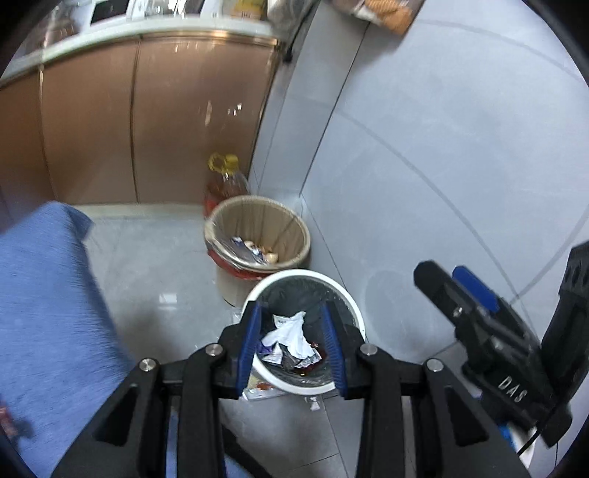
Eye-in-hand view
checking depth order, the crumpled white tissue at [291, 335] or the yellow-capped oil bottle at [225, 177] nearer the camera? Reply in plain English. Of the crumpled white tissue at [291, 335] and the yellow-capped oil bottle at [225, 177], the one in front from the camera's view is the crumpled white tissue.
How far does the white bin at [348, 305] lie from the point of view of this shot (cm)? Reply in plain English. Along the camera's viewing axis, the white bin at [348, 305] is 45.3 cm out.
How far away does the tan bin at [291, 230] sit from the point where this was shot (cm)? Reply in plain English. Measured from the camera, the tan bin at [291, 230] is 68.6 cm away.
